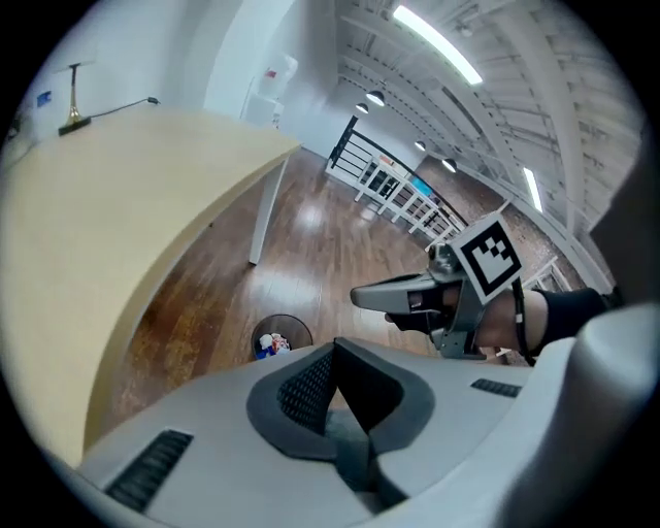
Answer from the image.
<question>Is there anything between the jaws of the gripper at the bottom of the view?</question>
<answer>No, nothing</answer>
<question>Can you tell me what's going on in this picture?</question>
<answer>A fisheye view over a gripper shows a pale table, a round container on a wooden floor, and a person's hand with a second handheld device bearing a black-and-white square marker.</answer>
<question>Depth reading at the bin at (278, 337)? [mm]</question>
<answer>732 millimeters</answer>
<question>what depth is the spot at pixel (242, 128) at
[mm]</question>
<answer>366 millimeters</answer>
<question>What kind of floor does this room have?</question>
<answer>A shiny brown wooden floor</answer>
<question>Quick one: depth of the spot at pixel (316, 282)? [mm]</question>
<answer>1118 millimeters</answer>
